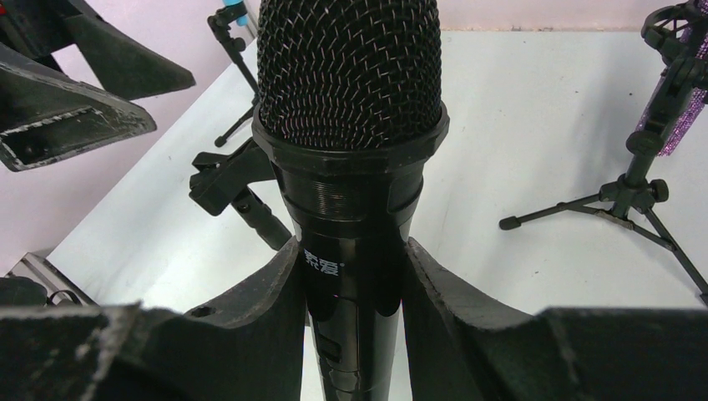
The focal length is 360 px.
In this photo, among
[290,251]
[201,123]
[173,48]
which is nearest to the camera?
[290,251]

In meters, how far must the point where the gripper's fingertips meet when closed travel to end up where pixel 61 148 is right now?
0.21

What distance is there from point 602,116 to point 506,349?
0.53 meters

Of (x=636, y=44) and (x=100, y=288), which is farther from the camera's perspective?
(x=100, y=288)

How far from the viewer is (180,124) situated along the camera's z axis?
0.79 m

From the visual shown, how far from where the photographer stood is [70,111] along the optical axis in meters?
0.22

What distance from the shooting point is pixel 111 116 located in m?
0.22

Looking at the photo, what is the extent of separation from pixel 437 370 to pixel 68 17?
0.36 meters

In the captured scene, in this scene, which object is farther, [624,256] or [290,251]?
[624,256]

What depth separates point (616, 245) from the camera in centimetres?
36.7

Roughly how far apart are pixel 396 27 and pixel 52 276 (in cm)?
79.3

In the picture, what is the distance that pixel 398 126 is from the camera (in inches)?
3.12

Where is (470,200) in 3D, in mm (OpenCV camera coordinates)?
(142, -3, 451)

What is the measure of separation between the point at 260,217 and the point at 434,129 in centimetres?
26.1

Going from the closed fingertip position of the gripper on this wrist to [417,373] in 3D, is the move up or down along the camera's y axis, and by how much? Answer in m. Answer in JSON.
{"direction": "down", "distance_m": 0.030}

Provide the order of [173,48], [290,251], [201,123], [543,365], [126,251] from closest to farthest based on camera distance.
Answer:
[543,365]
[290,251]
[126,251]
[201,123]
[173,48]

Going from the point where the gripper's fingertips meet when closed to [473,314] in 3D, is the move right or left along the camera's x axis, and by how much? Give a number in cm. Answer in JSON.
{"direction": "right", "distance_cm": 2.3}

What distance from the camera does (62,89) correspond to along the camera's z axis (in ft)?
0.69

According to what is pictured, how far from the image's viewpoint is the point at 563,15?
1.904 feet

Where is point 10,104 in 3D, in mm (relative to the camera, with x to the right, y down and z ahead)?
(-203, -57, 208)

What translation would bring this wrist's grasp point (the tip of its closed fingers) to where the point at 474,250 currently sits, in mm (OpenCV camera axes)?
(136, 38, 263)

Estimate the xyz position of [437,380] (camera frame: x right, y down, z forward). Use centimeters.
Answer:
(1.7, 3.7, 7.4)

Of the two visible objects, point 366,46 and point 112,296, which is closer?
point 366,46

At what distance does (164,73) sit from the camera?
0.30 m

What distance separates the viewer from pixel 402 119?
0.08 metres

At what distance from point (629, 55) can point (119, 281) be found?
83.7 centimetres

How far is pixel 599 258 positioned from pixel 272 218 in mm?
331
